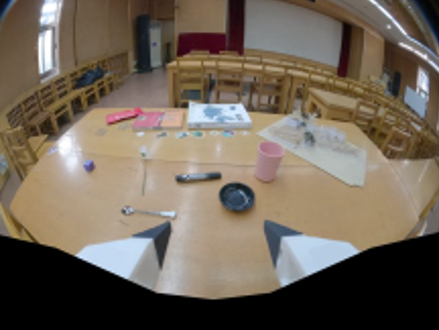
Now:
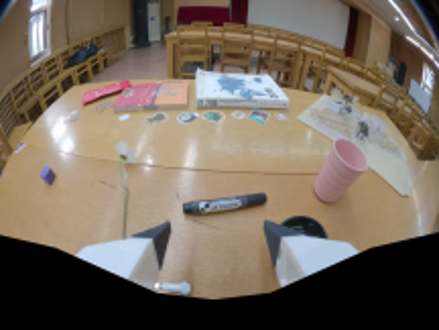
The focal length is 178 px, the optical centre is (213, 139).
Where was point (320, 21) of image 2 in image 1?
[313, 41]
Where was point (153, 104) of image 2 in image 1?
[159, 126]
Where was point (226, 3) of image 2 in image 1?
[223, 29]
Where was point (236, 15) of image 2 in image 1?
[233, 40]
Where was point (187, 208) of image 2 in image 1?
[178, 177]
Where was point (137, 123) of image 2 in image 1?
[149, 137]
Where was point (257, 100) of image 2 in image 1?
[227, 123]
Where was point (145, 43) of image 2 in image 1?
[147, 68]
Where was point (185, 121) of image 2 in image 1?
[180, 137]
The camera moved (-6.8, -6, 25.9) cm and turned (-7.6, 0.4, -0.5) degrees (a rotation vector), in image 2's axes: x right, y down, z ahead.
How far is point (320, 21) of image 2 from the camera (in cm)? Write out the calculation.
In image 1: (313, 41)
Lens distortion: too large to triangulate
Estimated depth ~ 465.5 cm
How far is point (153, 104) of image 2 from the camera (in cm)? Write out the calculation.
In image 1: (159, 126)
Lens distortion: small
Corrected for the turn = (159, 126) rotated by (7.6, -0.4, 0.5) degrees = (157, 101)
Disparity in x = 157 - 153 = 4 px, too small to triangulate
Estimated depth ~ 47.7 cm
